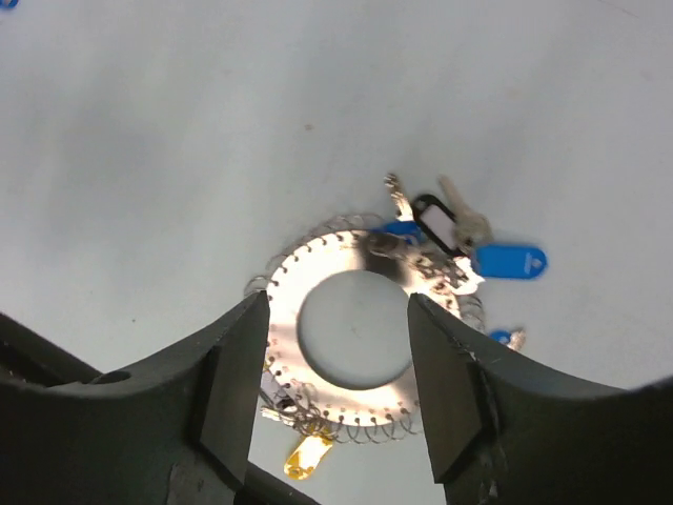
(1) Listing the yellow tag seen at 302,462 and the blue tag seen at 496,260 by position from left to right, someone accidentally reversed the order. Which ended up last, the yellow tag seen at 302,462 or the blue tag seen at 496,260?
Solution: the yellow tag
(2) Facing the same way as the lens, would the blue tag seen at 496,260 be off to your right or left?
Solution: right
